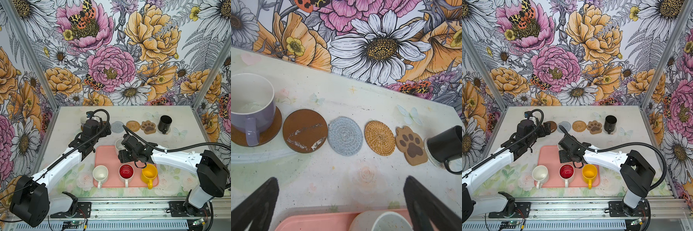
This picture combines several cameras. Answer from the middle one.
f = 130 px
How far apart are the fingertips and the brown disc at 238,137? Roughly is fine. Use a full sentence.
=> Right now, the brown disc at 238,137 is 27 centimeters from the gripper tips.
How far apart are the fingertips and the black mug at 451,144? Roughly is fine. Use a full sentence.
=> Right now, the black mug at 451,144 is 43 centimeters from the gripper tips.
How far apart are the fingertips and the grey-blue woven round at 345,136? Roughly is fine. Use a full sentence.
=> Right now, the grey-blue woven round at 345,136 is 26 centimeters from the gripper tips.
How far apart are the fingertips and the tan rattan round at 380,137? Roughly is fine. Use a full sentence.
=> Right now, the tan rattan round at 380,137 is 32 centimeters from the gripper tips.
